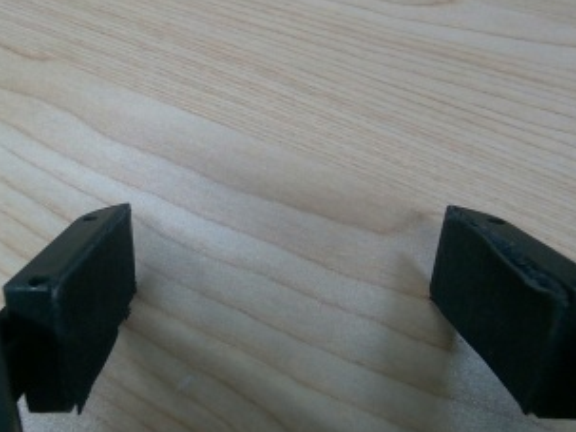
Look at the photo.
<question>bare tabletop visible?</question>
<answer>Yes</answer>
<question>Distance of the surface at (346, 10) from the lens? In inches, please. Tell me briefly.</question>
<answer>The range from the camera to the surface at (346, 10) is 6.2 inches.</answer>
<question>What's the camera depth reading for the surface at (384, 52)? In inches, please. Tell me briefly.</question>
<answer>The camera sees the surface at (384, 52) at a depth of 5.9 inches.</answer>
